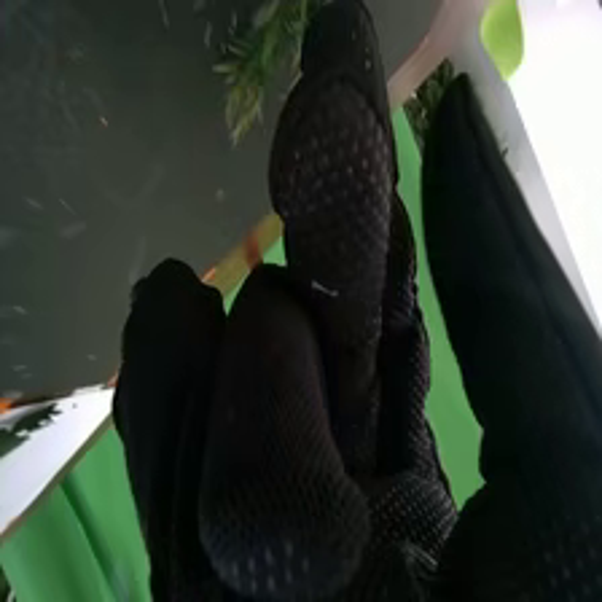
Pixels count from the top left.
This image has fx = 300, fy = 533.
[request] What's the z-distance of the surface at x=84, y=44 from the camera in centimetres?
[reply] 9.5 centimetres
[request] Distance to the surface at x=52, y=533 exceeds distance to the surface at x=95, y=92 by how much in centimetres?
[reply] 104.9 centimetres
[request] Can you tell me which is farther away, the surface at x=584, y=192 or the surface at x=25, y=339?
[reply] The surface at x=584, y=192
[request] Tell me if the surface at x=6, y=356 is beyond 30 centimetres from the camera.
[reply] No
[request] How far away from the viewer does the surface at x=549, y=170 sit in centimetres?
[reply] 229.1 centimetres
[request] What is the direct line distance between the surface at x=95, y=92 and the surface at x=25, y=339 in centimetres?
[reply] 10.5 centimetres
